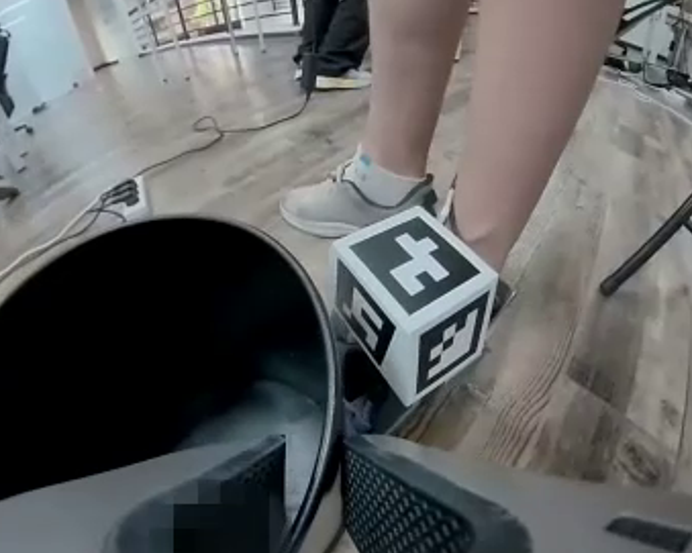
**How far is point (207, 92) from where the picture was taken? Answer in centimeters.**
About 132.3 cm.

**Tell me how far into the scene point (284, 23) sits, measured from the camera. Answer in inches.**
About 95.0 in.

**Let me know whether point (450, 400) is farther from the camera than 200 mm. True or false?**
True.

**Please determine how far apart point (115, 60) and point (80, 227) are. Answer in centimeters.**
About 541.2 cm.

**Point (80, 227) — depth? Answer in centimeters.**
About 62.5 cm.

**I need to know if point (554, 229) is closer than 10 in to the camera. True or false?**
False.

